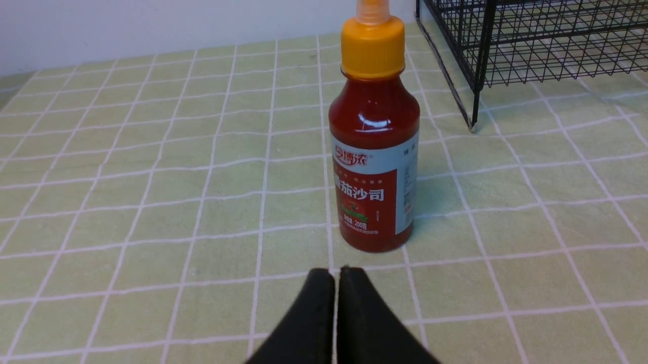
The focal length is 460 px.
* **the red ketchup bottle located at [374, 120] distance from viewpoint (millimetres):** 232
